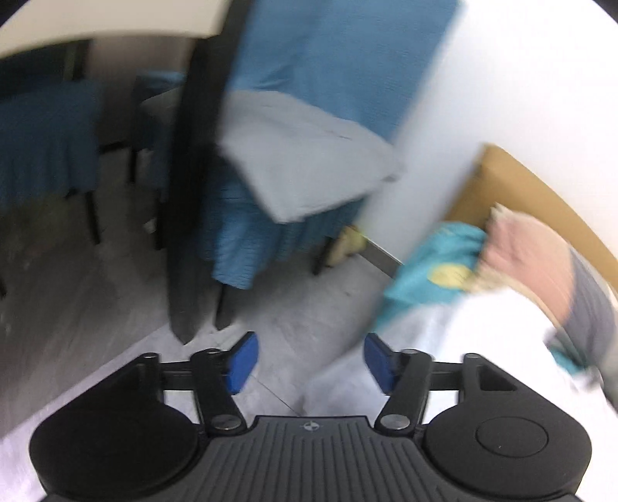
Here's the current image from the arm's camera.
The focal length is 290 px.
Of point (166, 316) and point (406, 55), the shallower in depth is point (406, 55).
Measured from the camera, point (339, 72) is 0.570 metres away.
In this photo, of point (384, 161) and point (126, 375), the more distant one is point (384, 161).
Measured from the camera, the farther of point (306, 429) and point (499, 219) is point (499, 219).
